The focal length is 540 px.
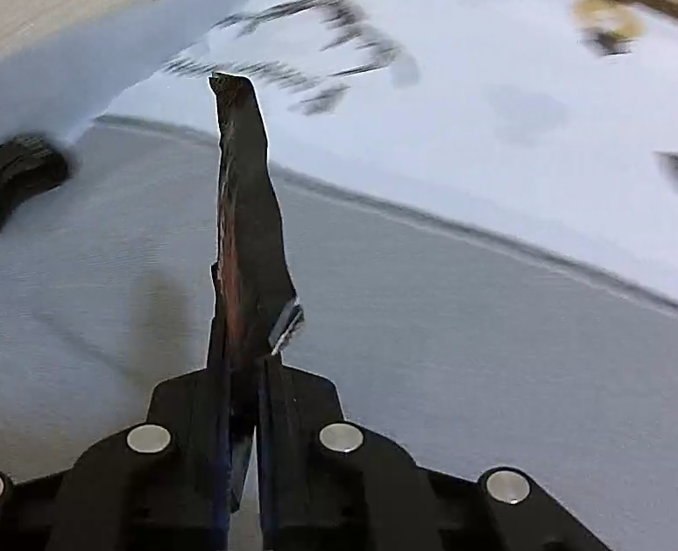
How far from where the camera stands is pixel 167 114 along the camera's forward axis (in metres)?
0.281

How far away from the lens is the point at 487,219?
241 mm

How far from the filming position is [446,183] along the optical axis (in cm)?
25.4

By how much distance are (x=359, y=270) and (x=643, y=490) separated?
0.145 m

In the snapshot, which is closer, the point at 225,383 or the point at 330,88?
the point at 225,383

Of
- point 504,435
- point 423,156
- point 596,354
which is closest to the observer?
point 504,435

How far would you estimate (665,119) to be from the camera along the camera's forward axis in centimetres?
29.9

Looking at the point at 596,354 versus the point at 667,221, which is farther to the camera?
the point at 667,221

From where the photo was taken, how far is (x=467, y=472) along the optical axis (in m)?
0.169

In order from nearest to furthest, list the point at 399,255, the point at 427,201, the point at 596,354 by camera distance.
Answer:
the point at 596,354
the point at 399,255
the point at 427,201

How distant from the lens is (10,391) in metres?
0.170

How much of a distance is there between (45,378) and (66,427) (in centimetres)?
2.2

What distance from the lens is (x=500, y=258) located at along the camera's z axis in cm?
22.7

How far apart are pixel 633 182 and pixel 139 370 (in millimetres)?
259

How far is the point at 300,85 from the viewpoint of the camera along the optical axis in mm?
303

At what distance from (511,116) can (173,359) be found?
0.741 ft

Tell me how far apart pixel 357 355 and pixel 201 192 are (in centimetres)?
10.8

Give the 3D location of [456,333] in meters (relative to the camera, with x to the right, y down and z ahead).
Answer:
(0.045, 0.023, 0.203)

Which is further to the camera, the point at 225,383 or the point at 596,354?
the point at 596,354

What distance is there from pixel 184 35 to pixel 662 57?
36.8cm

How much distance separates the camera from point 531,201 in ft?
0.821

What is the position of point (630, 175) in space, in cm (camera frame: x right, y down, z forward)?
(16.3, -4.8, 26.4)

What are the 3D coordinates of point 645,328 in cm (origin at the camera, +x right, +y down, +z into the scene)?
(13.3, 2.6, 20.5)
